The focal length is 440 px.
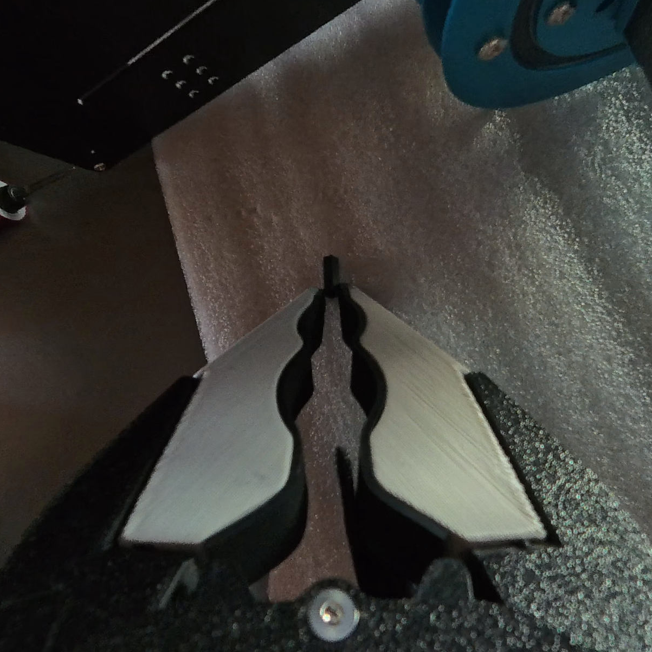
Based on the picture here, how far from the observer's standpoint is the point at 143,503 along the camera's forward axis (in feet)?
0.225

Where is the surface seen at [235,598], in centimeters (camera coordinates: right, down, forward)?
(-1.1, 3.5, 5.5)

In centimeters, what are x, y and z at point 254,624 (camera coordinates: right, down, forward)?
(-0.8, 3.5, 5.0)

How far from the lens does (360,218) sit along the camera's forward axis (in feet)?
0.520

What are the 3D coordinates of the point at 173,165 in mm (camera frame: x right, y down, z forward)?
(-65, -68, 191)

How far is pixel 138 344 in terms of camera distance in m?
0.182

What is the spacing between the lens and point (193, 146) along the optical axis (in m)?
0.189

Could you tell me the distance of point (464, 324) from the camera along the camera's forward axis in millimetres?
141

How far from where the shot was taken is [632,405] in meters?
0.122

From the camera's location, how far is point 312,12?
0.538 feet

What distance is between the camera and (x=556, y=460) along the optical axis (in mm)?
74

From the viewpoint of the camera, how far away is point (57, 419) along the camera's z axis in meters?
0.189
